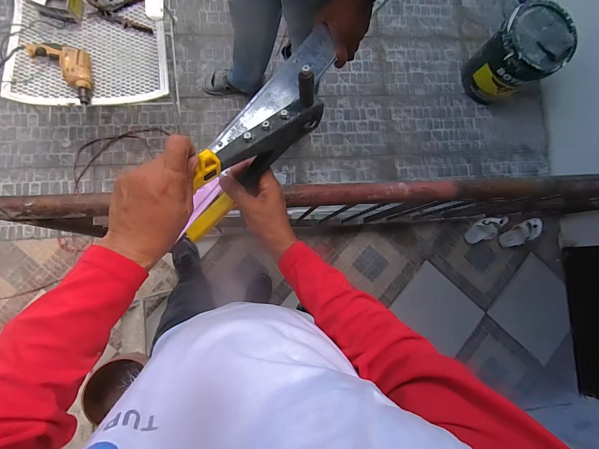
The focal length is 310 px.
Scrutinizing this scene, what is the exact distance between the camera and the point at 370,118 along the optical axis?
163.0cm

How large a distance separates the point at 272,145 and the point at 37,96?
114.1cm

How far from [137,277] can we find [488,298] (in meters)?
1.78

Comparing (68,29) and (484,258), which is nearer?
(68,29)

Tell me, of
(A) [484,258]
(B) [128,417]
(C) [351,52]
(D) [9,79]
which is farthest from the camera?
(A) [484,258]

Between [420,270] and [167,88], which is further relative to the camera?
[420,270]

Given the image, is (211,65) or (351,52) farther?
(211,65)

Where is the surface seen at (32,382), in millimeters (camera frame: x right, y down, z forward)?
(-225, 133, 248)

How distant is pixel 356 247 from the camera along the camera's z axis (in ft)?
5.19

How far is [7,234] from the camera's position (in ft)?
4.28

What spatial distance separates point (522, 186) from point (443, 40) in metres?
1.30

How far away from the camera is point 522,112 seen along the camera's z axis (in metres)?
1.74

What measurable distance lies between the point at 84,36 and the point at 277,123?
122.1 cm

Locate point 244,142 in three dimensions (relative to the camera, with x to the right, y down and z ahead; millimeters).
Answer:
(-65, -96, 368)

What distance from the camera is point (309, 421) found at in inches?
8.54

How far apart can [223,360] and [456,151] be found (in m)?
1.71

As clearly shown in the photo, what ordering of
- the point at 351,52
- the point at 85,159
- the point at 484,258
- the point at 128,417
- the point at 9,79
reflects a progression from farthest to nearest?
1. the point at 484,258
2. the point at 85,159
3. the point at 9,79
4. the point at 351,52
5. the point at 128,417

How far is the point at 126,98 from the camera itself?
43.11 inches

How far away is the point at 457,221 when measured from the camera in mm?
1599

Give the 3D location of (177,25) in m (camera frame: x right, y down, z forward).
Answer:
(-0.585, -0.947, 1.520)

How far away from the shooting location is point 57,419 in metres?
0.26

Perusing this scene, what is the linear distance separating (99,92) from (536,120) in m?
2.07

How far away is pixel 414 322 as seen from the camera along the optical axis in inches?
60.94
